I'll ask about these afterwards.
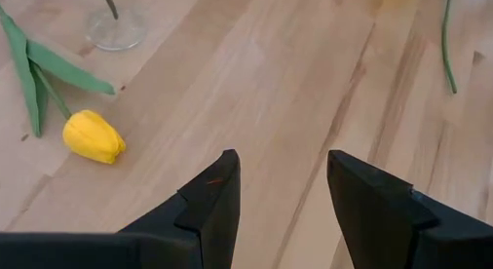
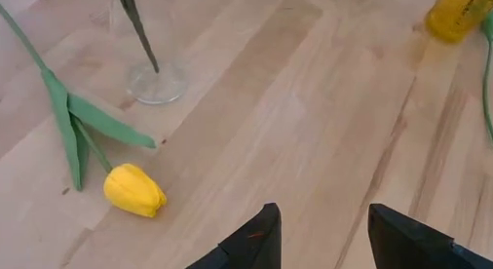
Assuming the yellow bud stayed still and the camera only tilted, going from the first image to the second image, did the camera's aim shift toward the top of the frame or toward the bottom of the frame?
toward the top of the frame
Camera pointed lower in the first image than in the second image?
yes
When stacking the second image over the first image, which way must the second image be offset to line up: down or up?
up
